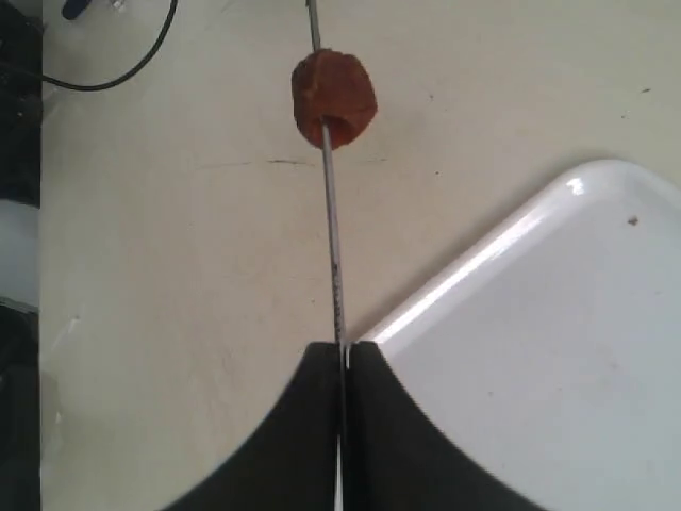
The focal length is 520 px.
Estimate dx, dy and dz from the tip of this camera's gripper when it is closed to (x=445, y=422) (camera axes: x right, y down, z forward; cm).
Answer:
(5.4, 6.4, 15.5)

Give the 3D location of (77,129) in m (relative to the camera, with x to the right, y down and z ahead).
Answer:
(-0.428, -0.172, 0.866)

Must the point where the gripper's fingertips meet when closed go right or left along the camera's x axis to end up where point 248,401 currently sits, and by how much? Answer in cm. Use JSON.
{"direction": "left", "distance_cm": 6.4}

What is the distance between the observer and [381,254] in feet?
1.166

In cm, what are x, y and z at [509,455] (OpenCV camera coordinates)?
(8.0, 10.4, 25.0)

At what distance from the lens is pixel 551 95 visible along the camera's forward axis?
33.5cm

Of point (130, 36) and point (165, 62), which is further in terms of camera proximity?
point (130, 36)

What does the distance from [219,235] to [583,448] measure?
34.1 cm

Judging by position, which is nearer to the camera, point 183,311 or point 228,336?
point 228,336

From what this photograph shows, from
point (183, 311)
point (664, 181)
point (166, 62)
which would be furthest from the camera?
point (166, 62)

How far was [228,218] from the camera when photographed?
0.485m

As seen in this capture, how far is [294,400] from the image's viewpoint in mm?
89

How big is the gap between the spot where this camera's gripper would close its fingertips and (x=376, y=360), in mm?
19

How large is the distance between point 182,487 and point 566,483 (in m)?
0.256

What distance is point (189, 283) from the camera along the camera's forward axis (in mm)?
473

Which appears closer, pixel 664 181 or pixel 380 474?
pixel 380 474

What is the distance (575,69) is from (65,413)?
51.2cm

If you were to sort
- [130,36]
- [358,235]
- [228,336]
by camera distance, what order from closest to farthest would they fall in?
[358,235] → [228,336] → [130,36]

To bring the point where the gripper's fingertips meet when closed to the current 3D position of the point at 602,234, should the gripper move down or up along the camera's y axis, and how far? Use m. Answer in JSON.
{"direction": "up", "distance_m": 0.034}

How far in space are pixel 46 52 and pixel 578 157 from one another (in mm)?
1348

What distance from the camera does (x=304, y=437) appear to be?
0.078 metres

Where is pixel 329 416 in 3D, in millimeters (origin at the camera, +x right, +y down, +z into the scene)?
(-2, 30, 85)

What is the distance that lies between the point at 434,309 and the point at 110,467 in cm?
30.0

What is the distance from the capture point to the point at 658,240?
10.04 inches

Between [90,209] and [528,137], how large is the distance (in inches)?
22.09

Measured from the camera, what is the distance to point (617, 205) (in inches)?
10.79

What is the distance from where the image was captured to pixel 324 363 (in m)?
0.103
